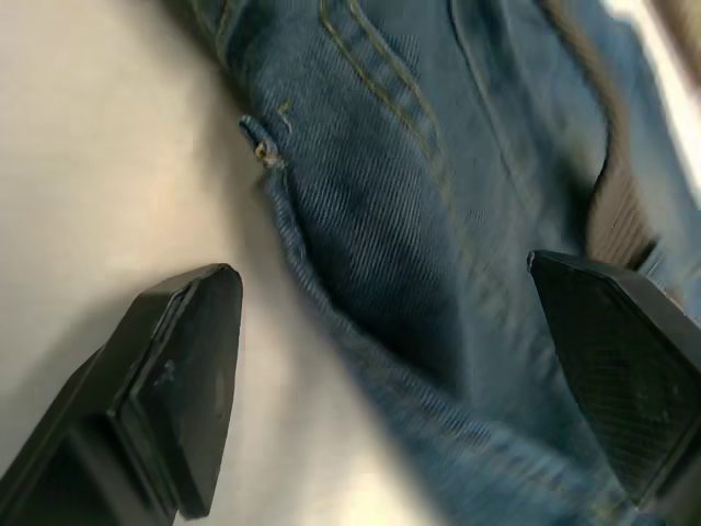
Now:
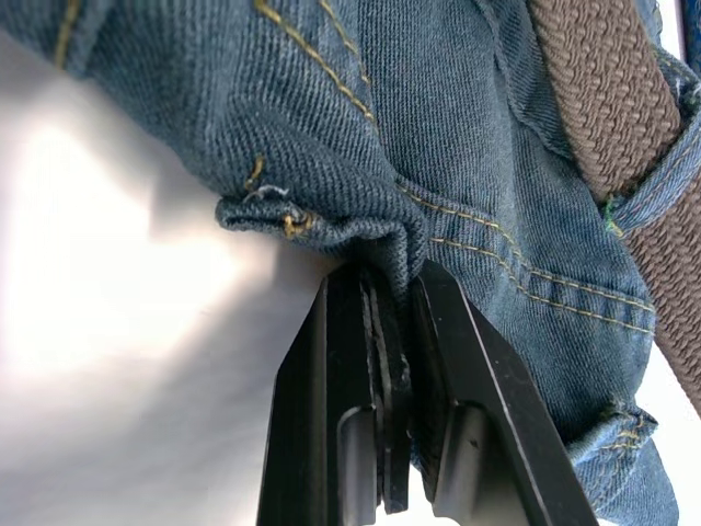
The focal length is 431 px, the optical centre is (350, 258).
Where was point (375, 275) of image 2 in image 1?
moved
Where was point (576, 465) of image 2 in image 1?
out of view
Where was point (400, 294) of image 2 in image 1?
moved
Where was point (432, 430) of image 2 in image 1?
on the gripper
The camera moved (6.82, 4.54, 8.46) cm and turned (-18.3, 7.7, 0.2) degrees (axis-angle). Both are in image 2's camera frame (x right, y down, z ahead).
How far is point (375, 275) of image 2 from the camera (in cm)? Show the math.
Match in image 1: it moved, so can't triangulate
Depth: about 7.6 cm
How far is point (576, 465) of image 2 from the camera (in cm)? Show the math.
Match in image 1: out of view, so can't triangulate
Depth: about 11.5 cm
